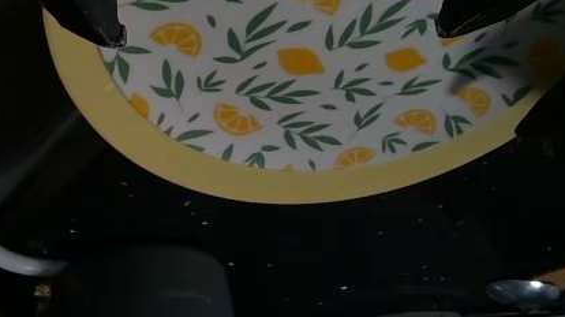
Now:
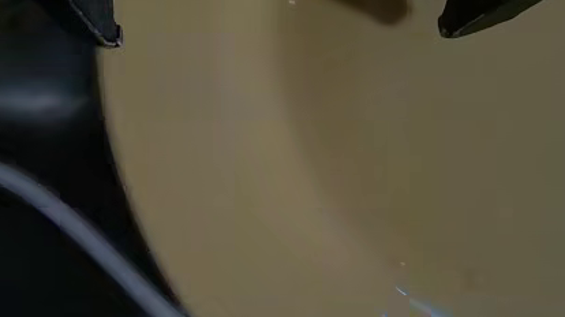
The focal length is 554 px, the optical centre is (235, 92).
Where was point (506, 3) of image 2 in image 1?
on the gripper
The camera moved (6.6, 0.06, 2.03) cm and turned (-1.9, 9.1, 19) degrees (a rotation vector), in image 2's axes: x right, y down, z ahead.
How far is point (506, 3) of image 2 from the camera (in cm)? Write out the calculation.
In image 1: it moves with the camera, so can't triangulate
Depth by eye ~ 9.1 cm
